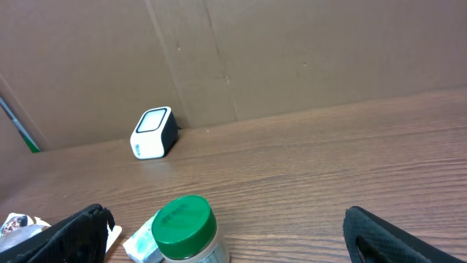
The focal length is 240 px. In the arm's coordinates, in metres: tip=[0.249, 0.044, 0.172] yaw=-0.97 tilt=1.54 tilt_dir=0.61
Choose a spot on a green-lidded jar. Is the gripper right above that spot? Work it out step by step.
Green-lidded jar: pixel (187, 234)
Where the gripper would land: below the image
Offset right in the image: about -0.071 m
Offset up in the image: about 0.089 m
Image right, in the arm's axes = (cos(yaw), sin(yaw)) = (cos(-0.97), sin(-0.97)) = (0.565, -0.825)
Image up, in the arm's axes = (-sin(yaw), cos(yaw)) = (0.825, 0.565)
Move = offset right * image right + offset up * image up = -0.071 * (0.565, -0.825) + 0.089 * (0.825, 0.565) = (0.033, 0.109) m
Target = tip + move = (0.249, 0.044) + (0.033, 0.109) = (0.282, 0.153) m
Distance to move = sqrt(0.033^2 + 0.109^2) = 0.114 m
Lined up (within 0.02 m)? 0.114 >= 0.02, so no
